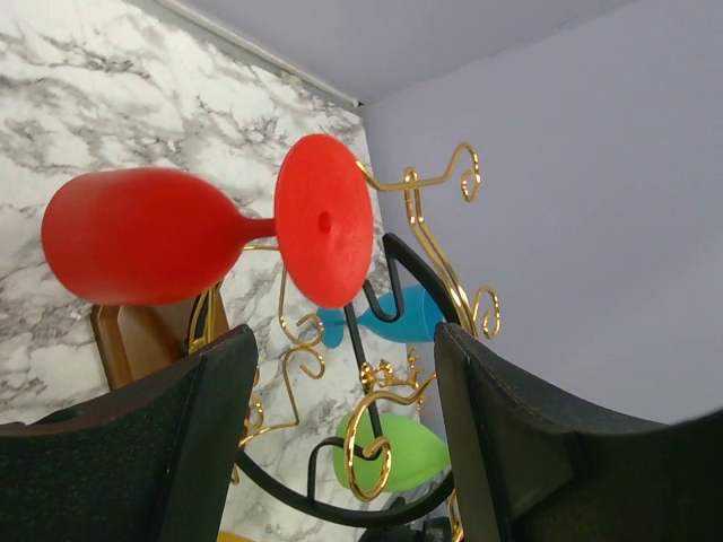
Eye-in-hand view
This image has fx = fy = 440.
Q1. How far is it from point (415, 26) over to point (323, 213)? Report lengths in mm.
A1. It's about 615 millimeters.

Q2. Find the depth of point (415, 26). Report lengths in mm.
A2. Point (415, 26) sits about 682 millimeters away.

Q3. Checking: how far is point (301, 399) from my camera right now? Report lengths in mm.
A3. About 583 millimeters from the camera.

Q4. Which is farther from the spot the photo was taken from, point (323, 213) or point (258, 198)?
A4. Point (258, 198) is further away.

